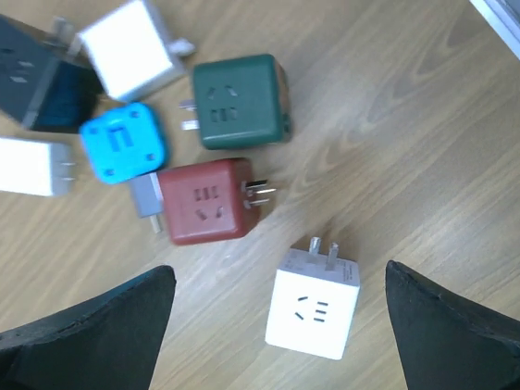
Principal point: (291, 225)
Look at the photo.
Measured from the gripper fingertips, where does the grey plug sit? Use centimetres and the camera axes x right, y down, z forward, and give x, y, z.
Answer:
(-11.3, -4.2, 14.8)
